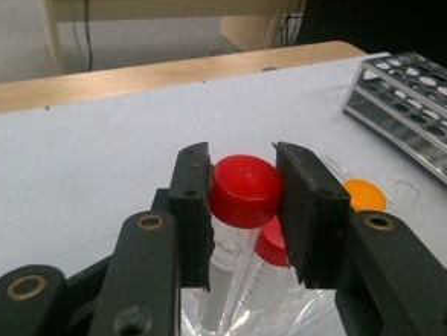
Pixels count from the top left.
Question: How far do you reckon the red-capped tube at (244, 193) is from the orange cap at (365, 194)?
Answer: 8.2 cm.

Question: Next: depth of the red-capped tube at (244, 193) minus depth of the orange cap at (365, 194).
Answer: -5.7 cm.

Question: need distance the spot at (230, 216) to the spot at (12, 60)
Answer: 207.6 cm.

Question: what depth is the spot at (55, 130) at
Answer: 33.4 cm.

